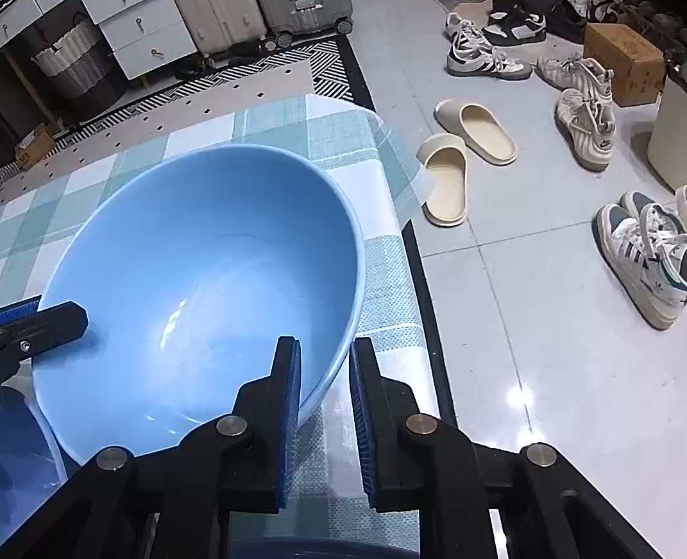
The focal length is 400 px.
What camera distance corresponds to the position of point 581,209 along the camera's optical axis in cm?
84.1

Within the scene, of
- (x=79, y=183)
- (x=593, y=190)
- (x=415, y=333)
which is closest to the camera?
(x=415, y=333)

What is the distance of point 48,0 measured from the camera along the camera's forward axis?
40.67 inches

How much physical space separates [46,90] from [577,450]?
270.0 cm

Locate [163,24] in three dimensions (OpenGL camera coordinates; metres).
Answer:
(-0.796, 1.130, -1.349)

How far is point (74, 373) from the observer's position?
16.4 cm

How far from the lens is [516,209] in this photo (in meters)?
0.88

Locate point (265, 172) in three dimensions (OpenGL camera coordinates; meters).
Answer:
(-0.044, 0.059, -0.212)

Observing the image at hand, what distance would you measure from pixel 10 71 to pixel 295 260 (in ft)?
7.88

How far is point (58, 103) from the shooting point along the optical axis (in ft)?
5.34

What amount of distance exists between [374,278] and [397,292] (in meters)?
0.02

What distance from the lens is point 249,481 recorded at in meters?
0.07

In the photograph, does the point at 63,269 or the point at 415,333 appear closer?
the point at 63,269

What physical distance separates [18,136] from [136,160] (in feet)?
6.73

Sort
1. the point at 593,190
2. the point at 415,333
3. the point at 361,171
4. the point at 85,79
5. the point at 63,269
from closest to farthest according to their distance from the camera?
the point at 63,269 < the point at 415,333 < the point at 361,171 < the point at 593,190 < the point at 85,79

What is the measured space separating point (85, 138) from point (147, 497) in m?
2.04

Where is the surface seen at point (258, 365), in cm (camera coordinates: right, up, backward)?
(-4.4, -4.5, -19.9)

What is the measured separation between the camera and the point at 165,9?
1285mm

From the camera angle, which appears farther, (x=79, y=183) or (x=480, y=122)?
(x=480, y=122)

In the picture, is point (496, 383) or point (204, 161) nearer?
point (204, 161)

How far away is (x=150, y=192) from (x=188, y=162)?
3.1 centimetres

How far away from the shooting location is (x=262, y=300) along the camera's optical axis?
8.48 inches

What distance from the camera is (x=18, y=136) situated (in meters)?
1.54
